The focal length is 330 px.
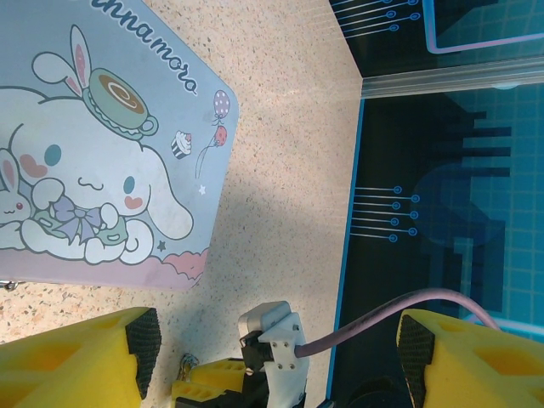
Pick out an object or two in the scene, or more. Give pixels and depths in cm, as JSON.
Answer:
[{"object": "tin", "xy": [102, 161], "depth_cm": 13.9}]

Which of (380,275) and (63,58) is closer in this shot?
(63,58)

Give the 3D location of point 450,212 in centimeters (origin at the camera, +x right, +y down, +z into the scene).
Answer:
(37.6, 2.0, 69.1)

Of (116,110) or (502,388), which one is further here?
(116,110)

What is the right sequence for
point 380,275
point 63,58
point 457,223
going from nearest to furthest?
1. point 63,58
2. point 457,223
3. point 380,275

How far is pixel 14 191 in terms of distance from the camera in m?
0.112

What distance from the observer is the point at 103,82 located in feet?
0.448

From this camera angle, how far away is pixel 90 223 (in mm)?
136

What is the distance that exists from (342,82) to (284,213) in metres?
0.337

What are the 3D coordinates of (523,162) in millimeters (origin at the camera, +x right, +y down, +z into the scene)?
(499, -81, 650)

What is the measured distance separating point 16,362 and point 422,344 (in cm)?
8.6

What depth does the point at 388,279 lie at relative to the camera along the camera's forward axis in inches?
28.33

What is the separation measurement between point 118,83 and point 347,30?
0.633 meters

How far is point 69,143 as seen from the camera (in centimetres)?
12.7

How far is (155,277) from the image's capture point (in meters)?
0.168

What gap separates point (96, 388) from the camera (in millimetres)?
64

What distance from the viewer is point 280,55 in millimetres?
423

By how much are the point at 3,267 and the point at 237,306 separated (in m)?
0.279
